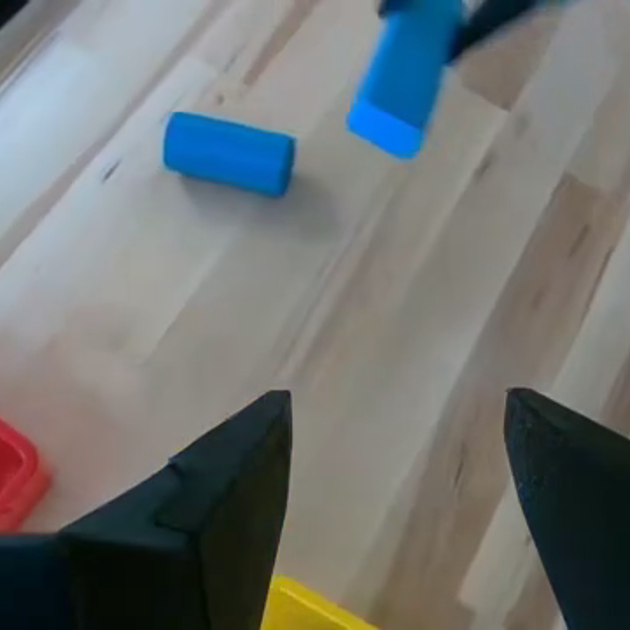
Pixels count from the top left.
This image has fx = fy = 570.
Towing the blue cylinder at x=223, y=151 and the long blue block at x=391, y=112 away from the lens together, is the blue cylinder at x=223, y=151 the trailing one?
A: no
B: yes
A
Comparing closeness to the camera, which of these claims is accurate: the blue cylinder at x=223, y=151 is nearer or the long blue block at x=391, y=112 is nearer?
A: the blue cylinder is nearer
B: the long blue block is nearer
B
